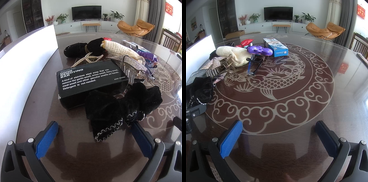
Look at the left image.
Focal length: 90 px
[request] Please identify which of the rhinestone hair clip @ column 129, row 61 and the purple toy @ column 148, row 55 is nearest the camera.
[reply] the rhinestone hair clip
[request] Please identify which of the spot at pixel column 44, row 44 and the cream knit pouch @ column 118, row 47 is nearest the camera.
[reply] the cream knit pouch @ column 118, row 47
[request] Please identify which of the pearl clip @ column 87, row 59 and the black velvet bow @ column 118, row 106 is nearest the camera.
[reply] the black velvet bow
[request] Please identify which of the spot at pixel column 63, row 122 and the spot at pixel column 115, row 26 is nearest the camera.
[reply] the spot at pixel column 63, row 122
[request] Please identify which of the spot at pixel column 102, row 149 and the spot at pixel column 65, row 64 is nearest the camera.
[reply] the spot at pixel column 102, row 149
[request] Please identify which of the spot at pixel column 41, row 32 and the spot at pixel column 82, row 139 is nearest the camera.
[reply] the spot at pixel column 82, row 139
